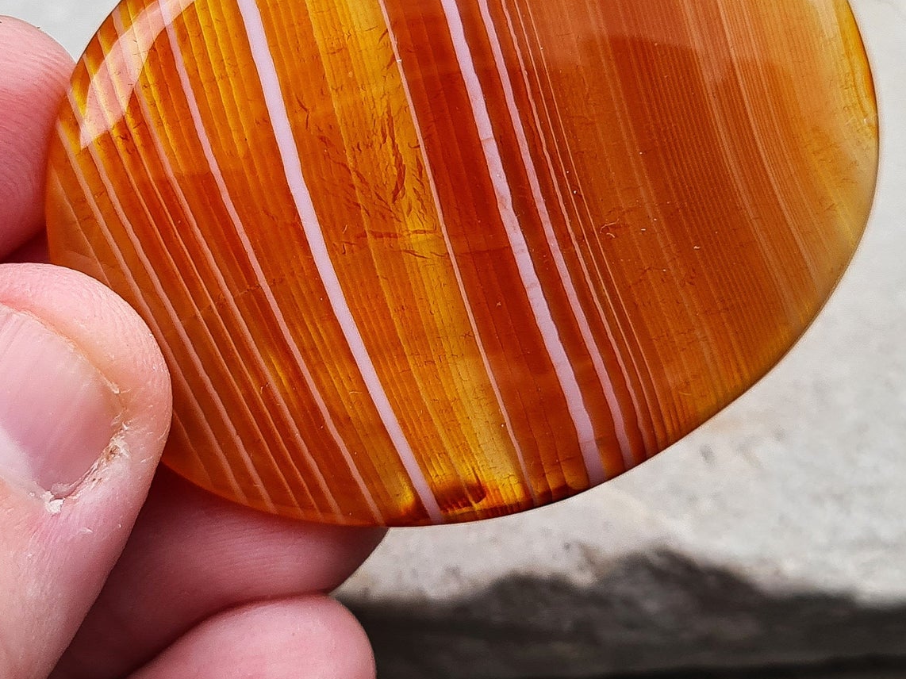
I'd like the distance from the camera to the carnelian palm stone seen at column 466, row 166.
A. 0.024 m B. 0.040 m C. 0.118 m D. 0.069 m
C.
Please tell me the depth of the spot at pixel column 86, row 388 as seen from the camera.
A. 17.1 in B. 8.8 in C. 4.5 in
C.
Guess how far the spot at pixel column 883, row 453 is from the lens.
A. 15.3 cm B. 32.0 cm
A.
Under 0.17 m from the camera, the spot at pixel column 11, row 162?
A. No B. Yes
B.
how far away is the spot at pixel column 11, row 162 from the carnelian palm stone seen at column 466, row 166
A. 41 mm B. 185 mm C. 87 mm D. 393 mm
A.
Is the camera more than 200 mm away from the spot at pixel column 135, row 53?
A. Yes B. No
B.
